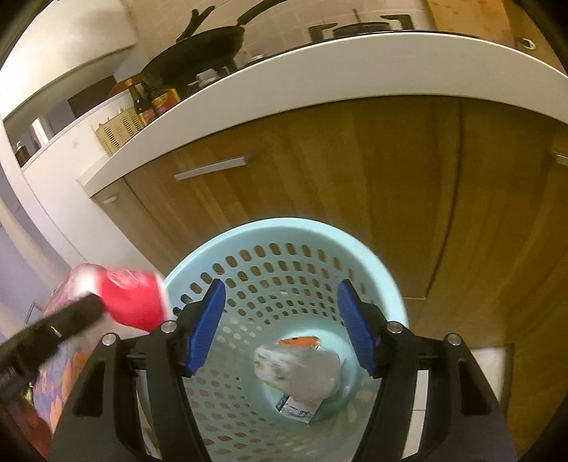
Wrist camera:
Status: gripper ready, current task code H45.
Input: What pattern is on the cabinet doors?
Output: Wood grain
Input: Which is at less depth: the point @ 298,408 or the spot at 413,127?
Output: the spot at 413,127
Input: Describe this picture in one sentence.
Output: A gripper with dark fingers reaches over a pale round basket with a few items inside, in a kitchen with wooden cabinets and a pan on the white counter.
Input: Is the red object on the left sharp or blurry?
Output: Blurry
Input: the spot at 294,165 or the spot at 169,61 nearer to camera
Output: the spot at 294,165
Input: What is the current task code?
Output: The current task code is H45.
